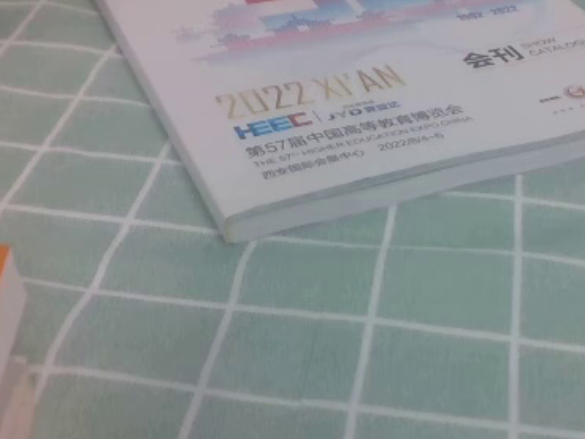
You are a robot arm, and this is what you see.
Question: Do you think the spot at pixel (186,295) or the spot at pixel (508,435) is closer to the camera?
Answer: spot at pixel (508,435)

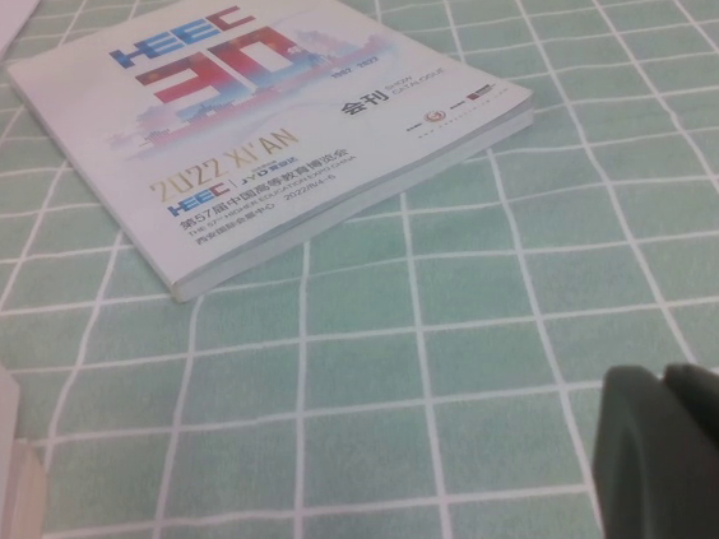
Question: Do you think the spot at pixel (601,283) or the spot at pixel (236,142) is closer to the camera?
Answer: spot at pixel (601,283)

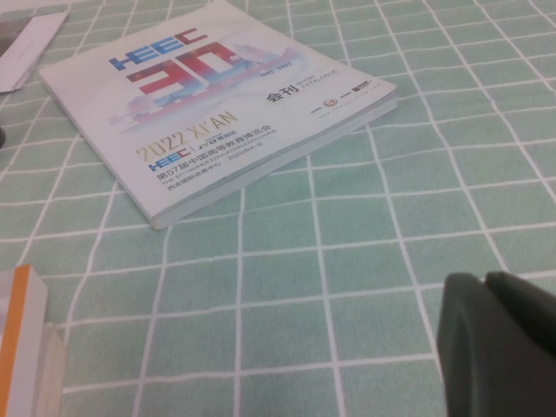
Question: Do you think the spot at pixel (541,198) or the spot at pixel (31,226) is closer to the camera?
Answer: spot at pixel (541,198)

